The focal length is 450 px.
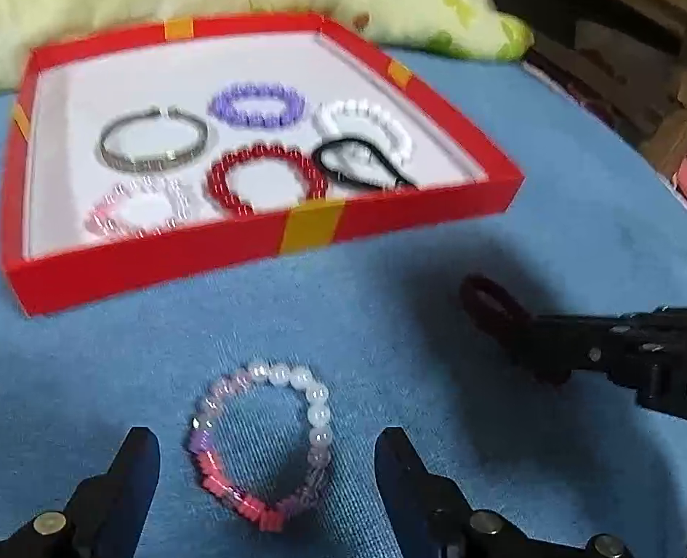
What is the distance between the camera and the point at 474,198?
233 mm

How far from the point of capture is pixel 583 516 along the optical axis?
14.6 centimetres

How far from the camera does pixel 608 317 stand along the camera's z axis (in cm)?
15.7

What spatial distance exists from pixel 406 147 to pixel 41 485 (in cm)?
25.8

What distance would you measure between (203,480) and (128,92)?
268 mm

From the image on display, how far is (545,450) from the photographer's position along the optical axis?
0.16 meters

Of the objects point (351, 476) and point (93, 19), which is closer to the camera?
point (351, 476)

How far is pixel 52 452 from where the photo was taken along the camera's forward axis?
11.7 cm

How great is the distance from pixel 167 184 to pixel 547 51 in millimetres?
881

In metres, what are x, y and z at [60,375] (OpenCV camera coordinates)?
(-0.102, 0.034, 0.136)

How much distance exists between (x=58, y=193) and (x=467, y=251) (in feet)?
0.71

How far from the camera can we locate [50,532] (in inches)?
2.27

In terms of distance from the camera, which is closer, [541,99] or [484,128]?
[484,128]

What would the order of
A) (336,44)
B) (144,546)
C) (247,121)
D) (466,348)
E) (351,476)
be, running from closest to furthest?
1. (144,546)
2. (351,476)
3. (466,348)
4. (247,121)
5. (336,44)

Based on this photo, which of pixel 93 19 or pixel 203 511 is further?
pixel 93 19

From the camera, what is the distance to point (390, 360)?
173mm

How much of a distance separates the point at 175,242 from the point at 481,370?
0.439 ft

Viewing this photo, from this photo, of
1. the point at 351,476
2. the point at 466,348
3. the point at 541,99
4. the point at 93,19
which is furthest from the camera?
the point at 541,99

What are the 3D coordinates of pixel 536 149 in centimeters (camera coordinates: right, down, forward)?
(17.3, -11.5, 35.6)

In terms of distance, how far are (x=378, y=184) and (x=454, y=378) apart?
0.11 m

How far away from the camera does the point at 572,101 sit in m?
0.53

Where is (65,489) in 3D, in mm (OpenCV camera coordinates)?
(-87, 67, 110)

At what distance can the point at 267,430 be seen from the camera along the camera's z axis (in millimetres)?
143
